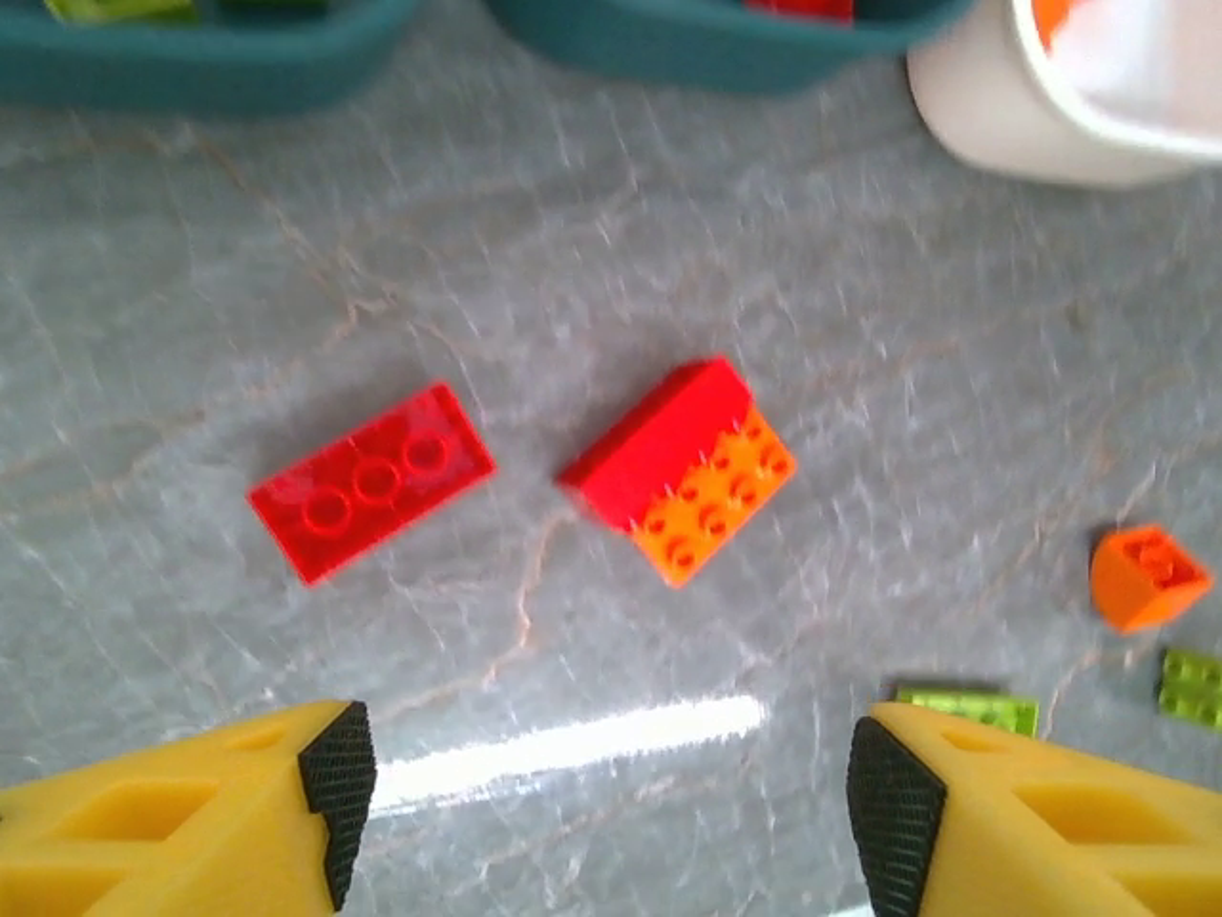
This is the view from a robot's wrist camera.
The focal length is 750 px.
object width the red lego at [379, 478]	3.0 centimeters
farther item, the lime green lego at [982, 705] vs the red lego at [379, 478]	the lime green lego
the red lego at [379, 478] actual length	6.3 centimeters
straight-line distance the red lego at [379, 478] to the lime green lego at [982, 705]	25.0 centimeters
